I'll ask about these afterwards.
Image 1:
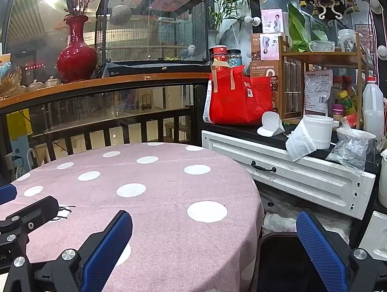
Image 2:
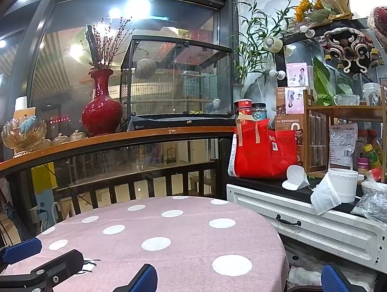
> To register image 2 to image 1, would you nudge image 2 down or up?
up
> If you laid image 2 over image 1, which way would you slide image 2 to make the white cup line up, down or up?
up
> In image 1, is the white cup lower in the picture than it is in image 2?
no
